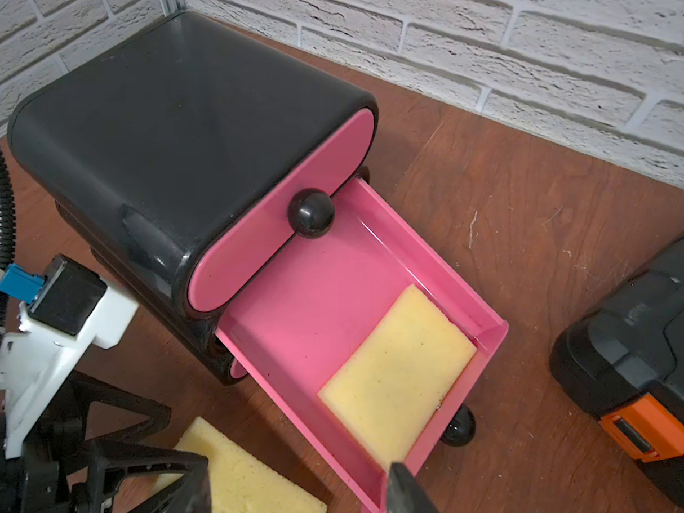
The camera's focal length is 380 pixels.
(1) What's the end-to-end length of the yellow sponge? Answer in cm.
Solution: roughly 11.5 centimeters
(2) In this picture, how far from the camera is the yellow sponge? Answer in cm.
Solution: roughly 28.8 centimeters
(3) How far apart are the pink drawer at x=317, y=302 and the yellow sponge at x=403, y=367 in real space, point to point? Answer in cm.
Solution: roughly 8.2 centimeters
